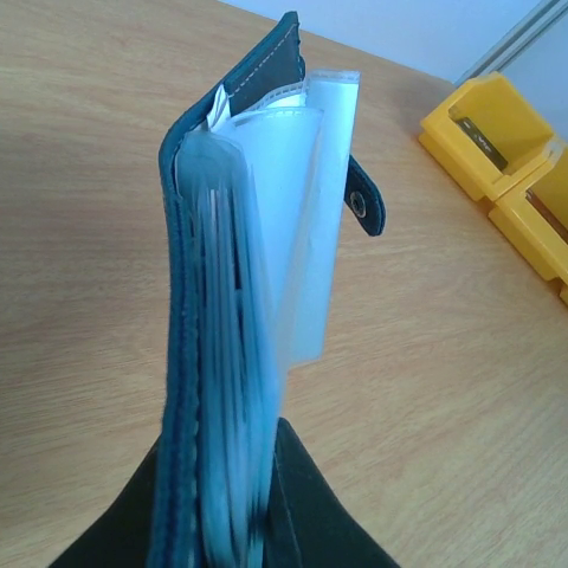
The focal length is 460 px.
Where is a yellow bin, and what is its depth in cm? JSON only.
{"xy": [485, 135], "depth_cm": 62.9}
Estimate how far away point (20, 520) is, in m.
0.17
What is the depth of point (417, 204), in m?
0.47
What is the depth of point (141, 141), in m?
0.31
